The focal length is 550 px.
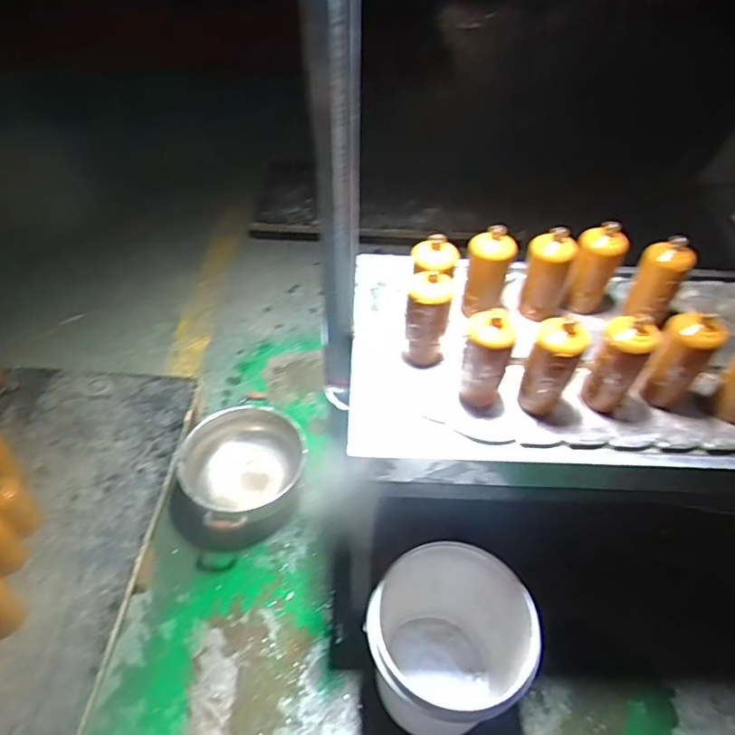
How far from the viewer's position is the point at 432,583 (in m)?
1.257

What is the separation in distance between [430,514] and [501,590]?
20.43 inches

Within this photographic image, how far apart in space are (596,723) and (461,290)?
1018 millimetres

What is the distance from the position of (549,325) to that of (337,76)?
1.548 feet

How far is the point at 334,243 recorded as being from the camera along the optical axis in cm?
89.2

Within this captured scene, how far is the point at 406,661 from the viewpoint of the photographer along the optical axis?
134.3cm

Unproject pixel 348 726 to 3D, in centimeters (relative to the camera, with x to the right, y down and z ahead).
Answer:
(-4.3, 78.9, 119.8)

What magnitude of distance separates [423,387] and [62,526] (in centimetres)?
101.1

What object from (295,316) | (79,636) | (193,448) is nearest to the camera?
(79,636)

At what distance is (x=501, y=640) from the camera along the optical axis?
3.996ft

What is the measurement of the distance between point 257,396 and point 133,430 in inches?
14.48

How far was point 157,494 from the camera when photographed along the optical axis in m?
1.450

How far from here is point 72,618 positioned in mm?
1207

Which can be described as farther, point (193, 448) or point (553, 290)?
point (193, 448)

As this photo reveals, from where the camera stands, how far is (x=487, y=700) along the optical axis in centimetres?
126.8

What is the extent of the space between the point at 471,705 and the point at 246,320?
4.746 feet

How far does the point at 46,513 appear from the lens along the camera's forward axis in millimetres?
1390

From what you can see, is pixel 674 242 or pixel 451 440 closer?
pixel 451 440

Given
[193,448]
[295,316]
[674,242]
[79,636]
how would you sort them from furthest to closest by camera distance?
[295,316]
[193,448]
[79,636]
[674,242]

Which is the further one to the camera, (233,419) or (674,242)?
(233,419)

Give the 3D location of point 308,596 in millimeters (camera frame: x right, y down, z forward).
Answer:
(-150, 582, 1384)

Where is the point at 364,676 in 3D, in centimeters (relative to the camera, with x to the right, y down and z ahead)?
(-0.7, 71.3, 125.7)

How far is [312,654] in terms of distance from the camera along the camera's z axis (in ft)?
4.255
